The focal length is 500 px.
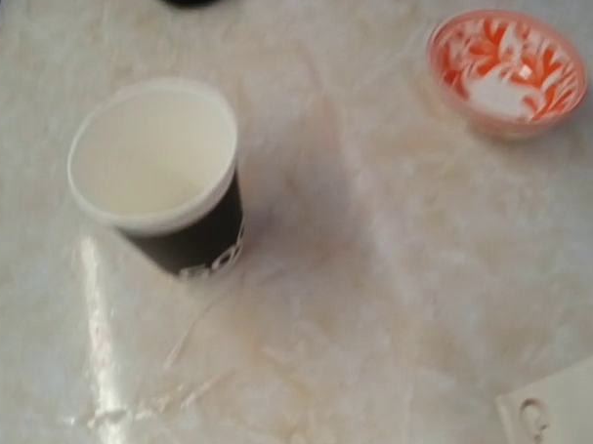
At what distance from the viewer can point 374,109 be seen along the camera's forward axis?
381mm

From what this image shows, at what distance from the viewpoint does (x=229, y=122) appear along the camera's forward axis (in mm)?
243

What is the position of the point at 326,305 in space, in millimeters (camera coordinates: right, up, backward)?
(19, -52, -307)

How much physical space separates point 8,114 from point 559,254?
463 millimetres

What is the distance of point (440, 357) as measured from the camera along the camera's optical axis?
0.287 meters

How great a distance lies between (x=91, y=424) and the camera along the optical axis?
277 mm

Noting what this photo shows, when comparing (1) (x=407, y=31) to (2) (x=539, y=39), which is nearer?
(2) (x=539, y=39)

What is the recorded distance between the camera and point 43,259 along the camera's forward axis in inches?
13.14

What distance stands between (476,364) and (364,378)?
0.223 feet

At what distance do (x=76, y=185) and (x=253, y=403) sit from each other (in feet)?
0.513

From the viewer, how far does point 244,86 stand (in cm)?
40.1

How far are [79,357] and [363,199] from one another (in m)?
0.217

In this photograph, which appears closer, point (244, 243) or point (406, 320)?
point (406, 320)

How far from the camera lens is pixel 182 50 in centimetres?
42.8

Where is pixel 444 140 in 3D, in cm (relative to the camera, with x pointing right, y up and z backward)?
(11.1, 6.2, -36.4)

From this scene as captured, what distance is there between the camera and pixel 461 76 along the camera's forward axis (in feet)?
1.211

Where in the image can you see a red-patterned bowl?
[508,65]

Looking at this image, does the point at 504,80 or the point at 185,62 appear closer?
the point at 504,80
